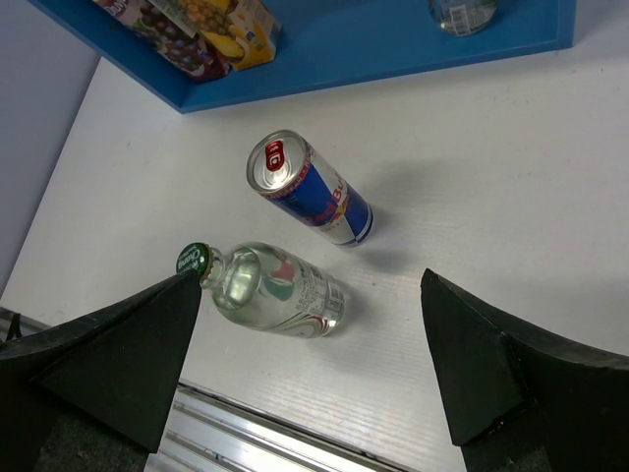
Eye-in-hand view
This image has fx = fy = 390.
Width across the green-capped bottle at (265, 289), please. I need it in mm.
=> From the image, the width of the green-capped bottle at (265, 289) is estimated at 59 mm.
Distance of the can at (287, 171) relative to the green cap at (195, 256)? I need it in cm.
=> The straight-line distance between the green cap at (195, 256) and the can at (287, 171) is 8.6 cm.
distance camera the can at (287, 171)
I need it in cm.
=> The distance between the lens and the can at (287, 171) is 27.2 cm.
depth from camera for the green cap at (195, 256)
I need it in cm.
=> The green cap at (195, 256) has a depth from the camera of 23.6 cm.
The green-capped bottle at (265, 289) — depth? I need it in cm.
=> The green-capped bottle at (265, 289) has a depth from the camera of 26.2 cm.
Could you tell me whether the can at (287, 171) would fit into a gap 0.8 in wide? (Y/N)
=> N
